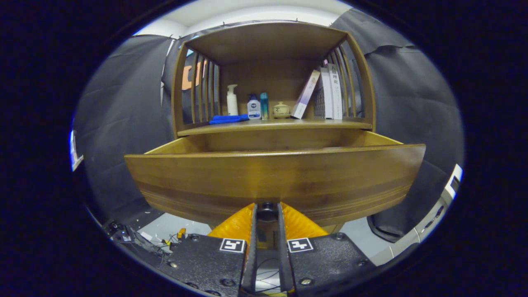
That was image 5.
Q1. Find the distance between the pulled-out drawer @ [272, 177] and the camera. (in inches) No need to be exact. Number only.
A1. 5

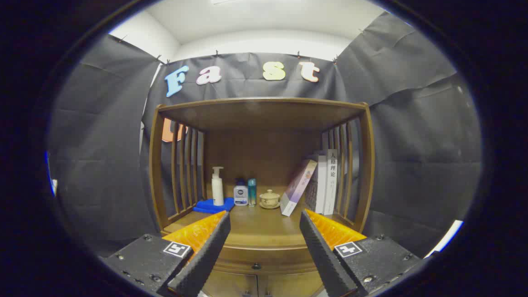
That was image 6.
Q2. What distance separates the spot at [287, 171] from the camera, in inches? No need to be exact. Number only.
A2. 24

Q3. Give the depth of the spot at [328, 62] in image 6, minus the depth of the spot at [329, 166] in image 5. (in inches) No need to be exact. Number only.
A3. 40

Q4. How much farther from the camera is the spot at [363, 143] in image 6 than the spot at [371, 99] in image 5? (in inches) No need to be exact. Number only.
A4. 3

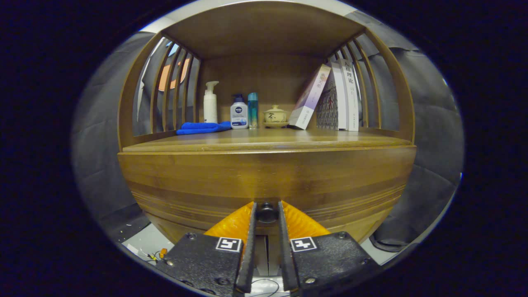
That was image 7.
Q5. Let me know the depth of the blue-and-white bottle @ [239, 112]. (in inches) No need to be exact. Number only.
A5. 16

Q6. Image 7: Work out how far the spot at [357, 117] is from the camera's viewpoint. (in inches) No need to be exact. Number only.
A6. 12

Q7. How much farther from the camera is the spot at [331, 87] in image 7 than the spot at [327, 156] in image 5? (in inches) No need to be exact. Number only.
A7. 7

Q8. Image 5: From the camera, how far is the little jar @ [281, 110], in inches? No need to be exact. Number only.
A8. 21

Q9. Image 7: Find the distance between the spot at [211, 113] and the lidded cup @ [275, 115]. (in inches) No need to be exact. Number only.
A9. 8

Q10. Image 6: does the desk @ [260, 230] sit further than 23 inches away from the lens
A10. No.

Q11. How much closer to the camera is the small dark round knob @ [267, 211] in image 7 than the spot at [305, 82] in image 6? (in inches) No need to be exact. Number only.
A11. 39

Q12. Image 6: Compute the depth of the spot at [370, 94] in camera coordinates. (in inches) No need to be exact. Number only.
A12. 30

